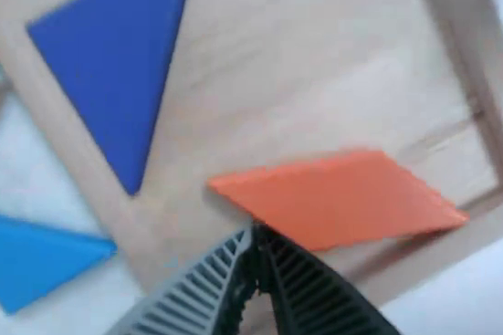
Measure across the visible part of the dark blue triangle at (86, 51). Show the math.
Physical size ≈ 3.5 cm
Endpoints: (30, 38), (167, 71)
Size in pixels = √((167 − 30)² + (71 − 38)²) = 141 px
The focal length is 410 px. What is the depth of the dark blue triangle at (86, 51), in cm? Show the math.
Distance = focal length × physical size ÷ size in pixels = 410 × 3.5 ÷ 141 = 10.2 cm
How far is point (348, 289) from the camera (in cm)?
9.4
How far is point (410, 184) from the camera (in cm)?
11.7
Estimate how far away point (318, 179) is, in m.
0.116
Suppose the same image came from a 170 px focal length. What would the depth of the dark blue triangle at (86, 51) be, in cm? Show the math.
Distance = focal length × physical size ÷ size in pixels = 170 × 3.5 ÷ 141 = 4.2 cm
